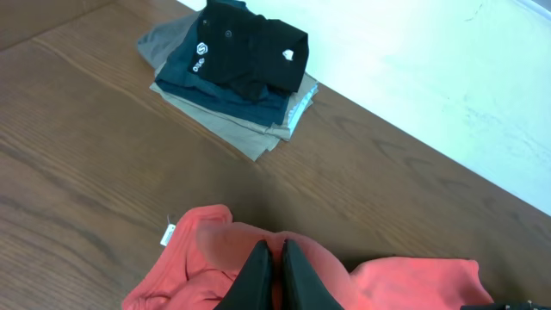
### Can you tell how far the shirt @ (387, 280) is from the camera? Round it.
0.49 metres

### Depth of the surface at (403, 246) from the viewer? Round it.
0.55 metres

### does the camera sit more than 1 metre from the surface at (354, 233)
no

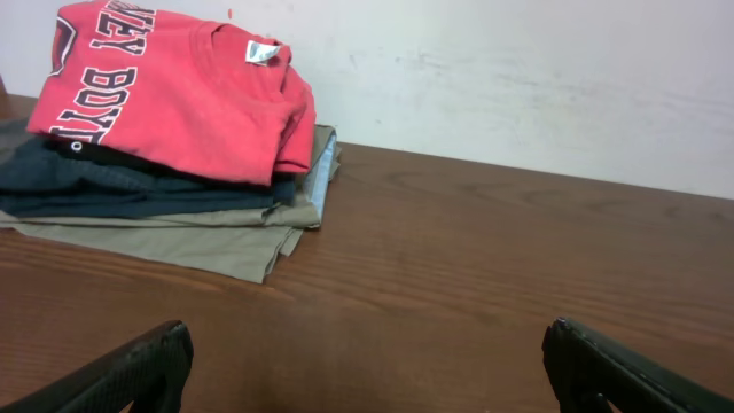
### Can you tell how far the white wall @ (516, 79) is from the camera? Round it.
0.55 metres

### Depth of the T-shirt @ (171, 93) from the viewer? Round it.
0.33 metres

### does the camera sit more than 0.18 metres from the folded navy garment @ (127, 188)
yes

